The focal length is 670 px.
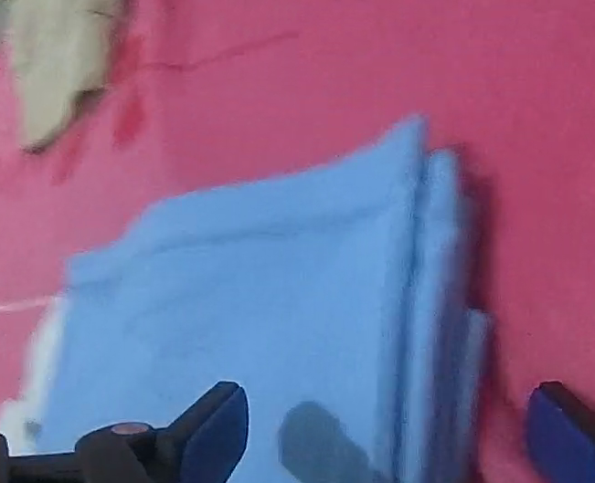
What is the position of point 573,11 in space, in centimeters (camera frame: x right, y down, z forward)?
(7.4, -6.3, 16.7)

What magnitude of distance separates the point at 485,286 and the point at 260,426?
70 millimetres

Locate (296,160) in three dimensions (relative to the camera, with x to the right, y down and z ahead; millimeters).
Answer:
(0, -28, 235)

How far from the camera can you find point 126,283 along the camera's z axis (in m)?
0.25

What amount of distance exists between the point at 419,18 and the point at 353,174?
0.07 meters

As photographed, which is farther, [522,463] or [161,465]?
[522,463]

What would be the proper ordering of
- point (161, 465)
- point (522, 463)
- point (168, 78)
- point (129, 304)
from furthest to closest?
point (168, 78), point (129, 304), point (522, 463), point (161, 465)

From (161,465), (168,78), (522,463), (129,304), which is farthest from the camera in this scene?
(168,78)

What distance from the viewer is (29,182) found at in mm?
473

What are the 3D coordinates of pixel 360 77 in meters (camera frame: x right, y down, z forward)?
(0.021, -0.056, 0.227)

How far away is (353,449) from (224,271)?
81 mm

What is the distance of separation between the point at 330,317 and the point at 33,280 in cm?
28.6

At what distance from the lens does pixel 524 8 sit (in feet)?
0.60

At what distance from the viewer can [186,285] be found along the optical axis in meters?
0.22

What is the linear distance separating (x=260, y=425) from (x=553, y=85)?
118mm

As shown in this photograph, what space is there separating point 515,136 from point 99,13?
36.4 cm

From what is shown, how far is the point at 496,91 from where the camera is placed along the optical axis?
0.18 m

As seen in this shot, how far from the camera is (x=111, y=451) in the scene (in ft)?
0.28

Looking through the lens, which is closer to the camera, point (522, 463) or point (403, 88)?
point (522, 463)

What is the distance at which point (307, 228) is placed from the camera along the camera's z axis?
0.19m

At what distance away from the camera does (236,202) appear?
216 millimetres

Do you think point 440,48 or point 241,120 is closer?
point 440,48

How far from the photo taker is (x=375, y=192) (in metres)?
0.18
